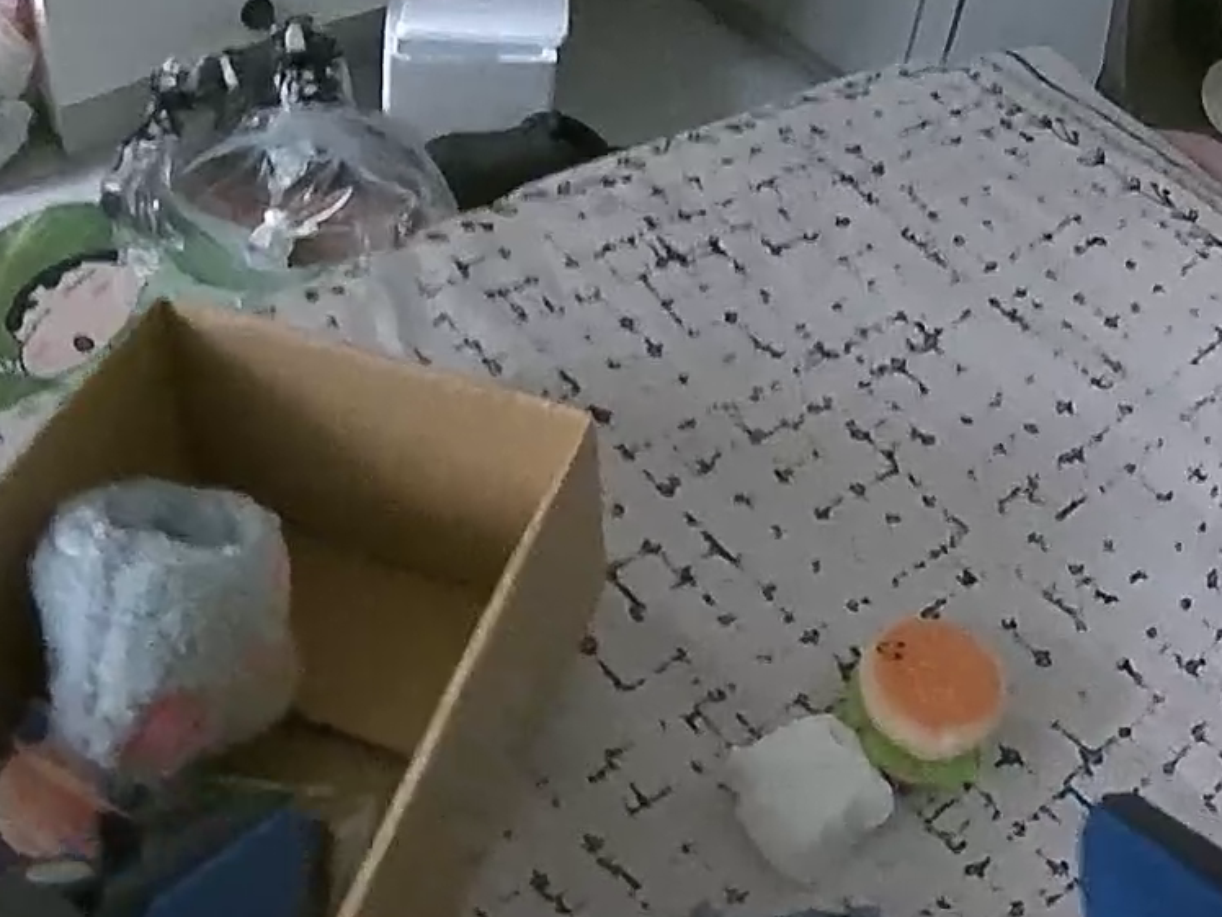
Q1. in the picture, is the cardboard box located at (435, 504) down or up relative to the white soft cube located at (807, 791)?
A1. up

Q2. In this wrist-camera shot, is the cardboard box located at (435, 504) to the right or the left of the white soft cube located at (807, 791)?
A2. left

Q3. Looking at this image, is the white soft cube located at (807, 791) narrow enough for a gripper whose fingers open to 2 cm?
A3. no

